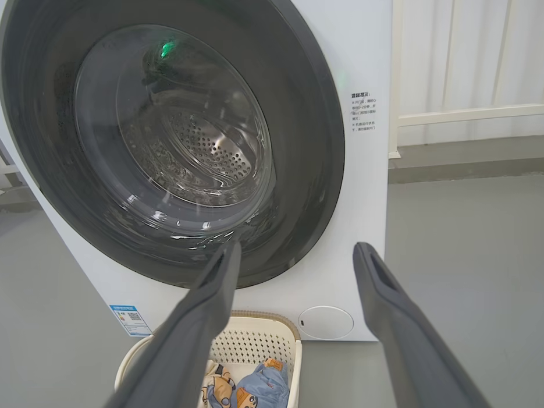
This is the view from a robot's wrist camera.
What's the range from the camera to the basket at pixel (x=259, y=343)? 22.1 inches
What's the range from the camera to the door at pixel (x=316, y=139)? 13.4 inches
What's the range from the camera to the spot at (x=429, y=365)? 2.4 inches
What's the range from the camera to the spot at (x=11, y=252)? 44.6 inches
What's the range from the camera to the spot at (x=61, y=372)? 25.9 inches
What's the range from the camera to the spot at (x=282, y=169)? 15.2 inches
